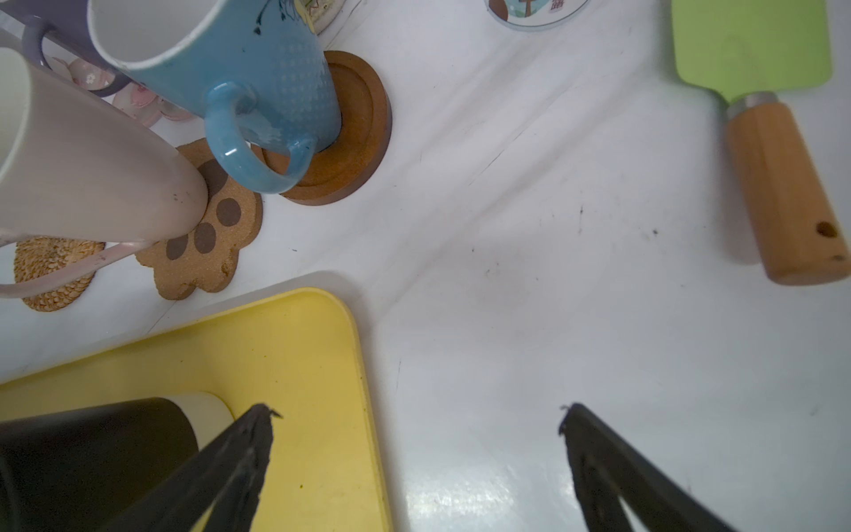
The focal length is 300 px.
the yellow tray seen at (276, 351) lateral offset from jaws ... 9 cm to the left.
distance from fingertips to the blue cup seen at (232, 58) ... 15 cm.
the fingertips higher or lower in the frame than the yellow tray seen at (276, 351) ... Lower.
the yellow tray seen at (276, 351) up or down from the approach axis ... Down.
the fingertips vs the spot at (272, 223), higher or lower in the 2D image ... Lower.
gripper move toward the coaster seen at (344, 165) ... 5 cm to the left, then 4 cm up, then 15 cm forward.
